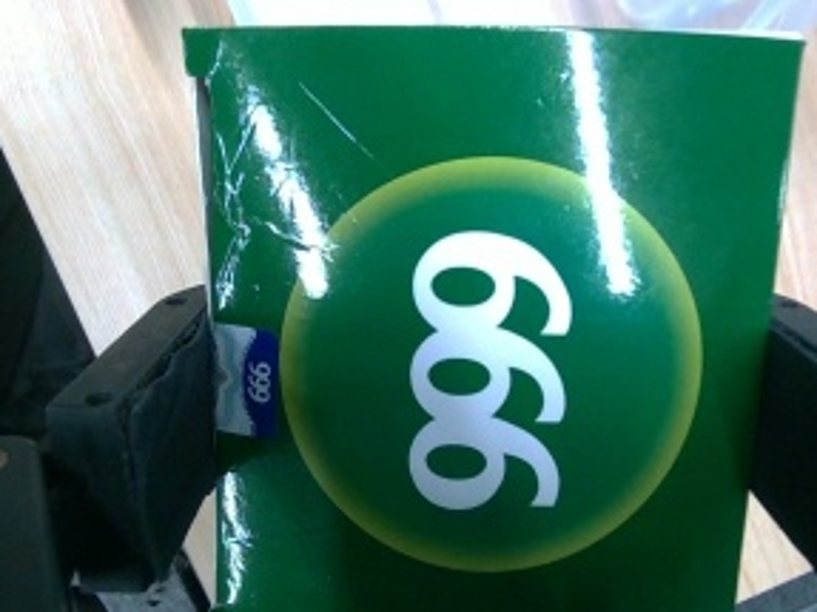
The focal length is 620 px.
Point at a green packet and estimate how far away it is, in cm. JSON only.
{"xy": [493, 192], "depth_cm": 7.4}
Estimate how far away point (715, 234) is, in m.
0.07
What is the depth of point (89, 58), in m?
0.29
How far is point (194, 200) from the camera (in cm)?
29.4
